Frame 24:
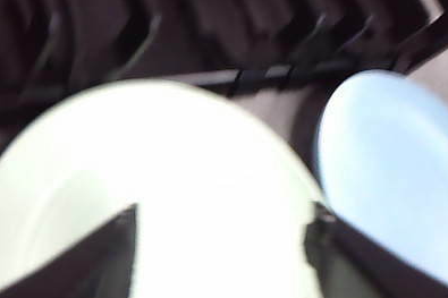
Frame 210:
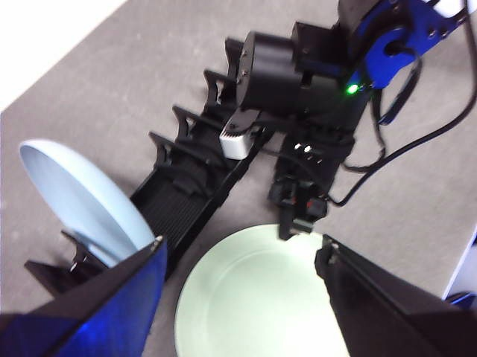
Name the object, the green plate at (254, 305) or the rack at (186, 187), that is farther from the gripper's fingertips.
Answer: The rack.
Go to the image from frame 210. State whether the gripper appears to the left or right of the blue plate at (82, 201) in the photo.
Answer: Right.
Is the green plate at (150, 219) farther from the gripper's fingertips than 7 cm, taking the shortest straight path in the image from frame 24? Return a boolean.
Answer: True
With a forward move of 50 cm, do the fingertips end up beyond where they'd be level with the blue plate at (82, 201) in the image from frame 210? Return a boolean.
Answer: True
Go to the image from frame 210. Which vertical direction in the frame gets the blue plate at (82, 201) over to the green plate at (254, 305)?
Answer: Down.
